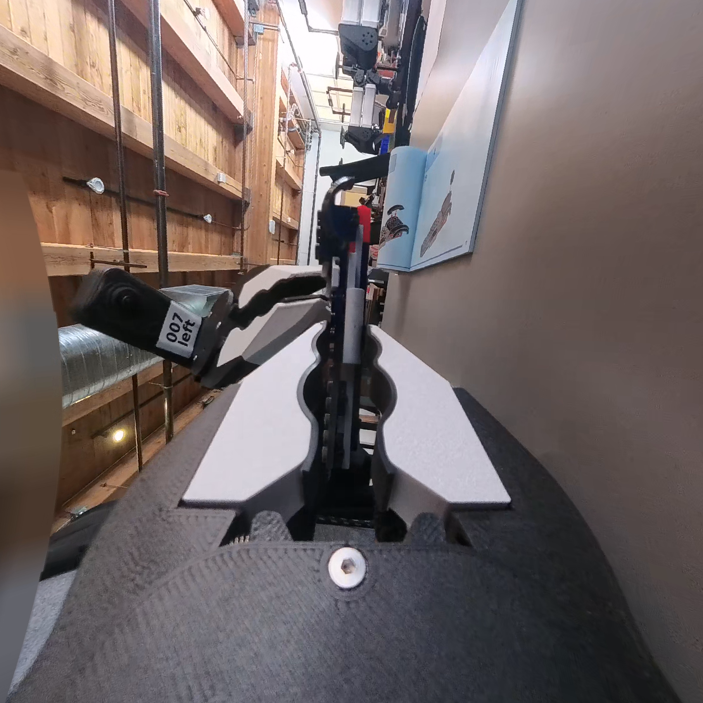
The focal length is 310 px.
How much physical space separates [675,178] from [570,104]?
0.195ft

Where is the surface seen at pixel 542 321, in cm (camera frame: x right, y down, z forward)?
(6.2, -1.0, 10.2)

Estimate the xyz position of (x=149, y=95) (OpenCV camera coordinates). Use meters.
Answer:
(-2.204, -2.786, 3.400)

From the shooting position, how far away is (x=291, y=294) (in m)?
0.190

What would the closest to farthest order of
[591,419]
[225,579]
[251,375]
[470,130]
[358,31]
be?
1. [225,579]
2. [591,419]
3. [251,375]
4. [470,130]
5. [358,31]

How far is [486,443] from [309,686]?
0.192 feet

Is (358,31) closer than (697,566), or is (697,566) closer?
(697,566)

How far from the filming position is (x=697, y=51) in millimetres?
63

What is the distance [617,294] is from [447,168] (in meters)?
0.221

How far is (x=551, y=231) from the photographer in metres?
0.103

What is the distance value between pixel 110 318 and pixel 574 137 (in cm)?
26.0

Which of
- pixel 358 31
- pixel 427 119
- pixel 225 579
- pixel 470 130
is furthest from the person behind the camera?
pixel 358 31

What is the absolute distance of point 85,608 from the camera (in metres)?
0.048

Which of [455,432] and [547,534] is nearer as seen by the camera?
[547,534]

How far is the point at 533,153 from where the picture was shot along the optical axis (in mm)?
122

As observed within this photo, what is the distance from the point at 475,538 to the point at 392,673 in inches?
1.05

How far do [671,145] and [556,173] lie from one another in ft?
0.138

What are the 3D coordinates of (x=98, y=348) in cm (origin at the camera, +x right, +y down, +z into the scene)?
(-164.1, -2.1, 200.9)

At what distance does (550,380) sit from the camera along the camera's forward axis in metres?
0.094

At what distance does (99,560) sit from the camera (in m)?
0.054

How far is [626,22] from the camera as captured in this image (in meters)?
0.083

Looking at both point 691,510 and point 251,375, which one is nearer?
point 691,510

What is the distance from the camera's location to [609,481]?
0.229 feet
